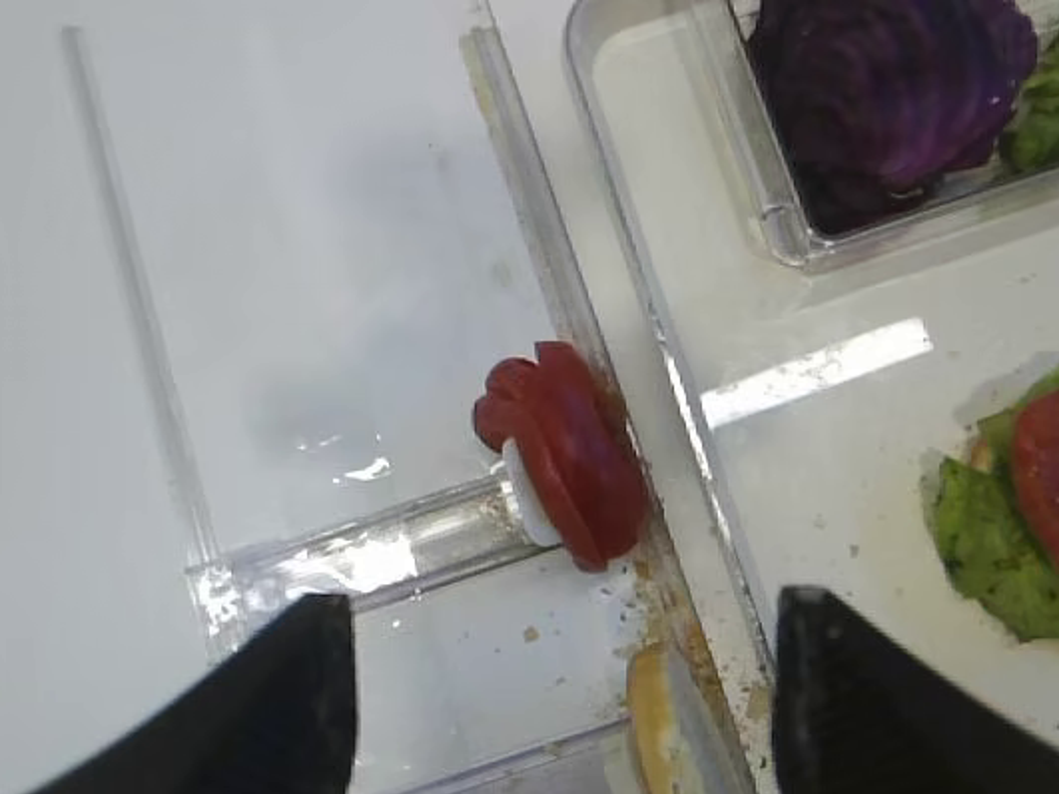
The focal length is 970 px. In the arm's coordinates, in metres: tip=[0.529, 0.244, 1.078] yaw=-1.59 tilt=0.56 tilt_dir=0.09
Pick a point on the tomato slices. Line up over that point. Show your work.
Tomato slices: at (567, 455)
Going straight down, the gripper lands at: (601, 627)
Offset right in the picture: about -0.009 m
Offset up in the picture: about 0.057 m
Picture right, in the arm's axes = (cos(yaw), sin(yaw)) = (cos(-1.59), sin(-1.59)) = (-0.019, -1.000)
Picture up, in the arm's axes = (-sin(yaw), cos(yaw)) = (1.000, -0.019)
Move = offset right * picture right + offset up * picture up = -0.009 * (-0.019, -1.000) + 0.057 * (1.000, -0.019) = (0.057, 0.008) m
New position = tip + move = (0.529, 0.244) + (0.057, 0.008) = (0.586, 0.252) m
Distance to move = sqrt(0.057^2 + 0.008^2) = 0.058 m
Lined up before the move (within 0.02 m)? 0.058 >= 0.02, so no
